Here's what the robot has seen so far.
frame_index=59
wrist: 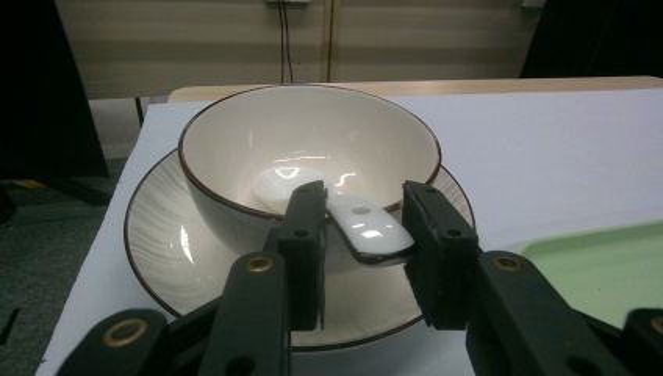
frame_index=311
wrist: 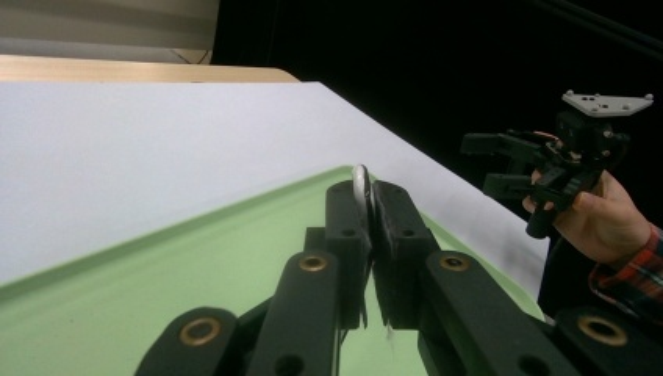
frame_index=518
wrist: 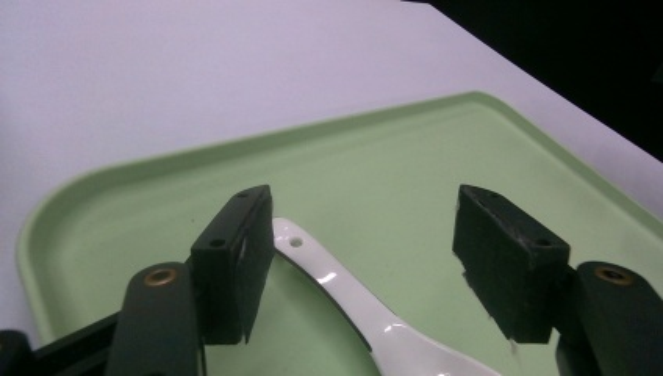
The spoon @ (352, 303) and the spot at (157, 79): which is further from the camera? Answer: The spot at (157, 79) is deeper.
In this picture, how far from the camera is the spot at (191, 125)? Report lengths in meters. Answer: I'd estimate 0.186 meters.
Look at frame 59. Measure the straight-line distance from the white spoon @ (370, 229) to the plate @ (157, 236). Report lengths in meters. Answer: That's roughly 0.128 meters.
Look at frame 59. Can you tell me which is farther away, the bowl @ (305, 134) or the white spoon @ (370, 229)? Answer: It would be the bowl.
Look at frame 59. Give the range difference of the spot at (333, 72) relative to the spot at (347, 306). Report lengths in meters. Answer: I'd say 1.301 meters.
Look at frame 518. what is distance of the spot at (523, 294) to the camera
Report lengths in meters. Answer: 0.070 meters, roughly.
